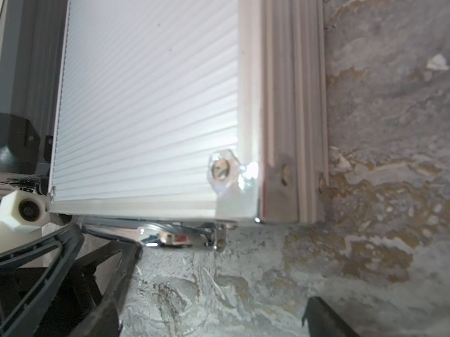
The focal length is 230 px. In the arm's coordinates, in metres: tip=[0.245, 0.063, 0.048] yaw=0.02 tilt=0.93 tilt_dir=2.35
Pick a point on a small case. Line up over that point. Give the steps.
Small case: pixel (148, 103)
Where the gripper would land: (267, 291)
Offset right in the image ≈ -0.019 m
Offset up in the image ≈ 0.083 m
Image right, in the arm's axes = (cos(yaw), sin(yaw)) = (cos(0.02), sin(0.02)) = (1.000, 0.020)
Image up, in the arm's axes = (-sin(yaw), cos(yaw)) = (-0.020, 1.000)
Move = offset right · image right + offset up · image up = -0.019 · (1.000, 0.020) + 0.083 · (-0.020, 1.000) = (-0.021, 0.083) m
Target = tip + move = (0.245, 0.063) + (-0.021, 0.083) = (0.224, 0.146) m
Length of the move = √((-0.021)² + 0.083²) = 0.086 m
Lined up to begin with (within 0.02 m)? 0.086 ≥ 0.02, so no
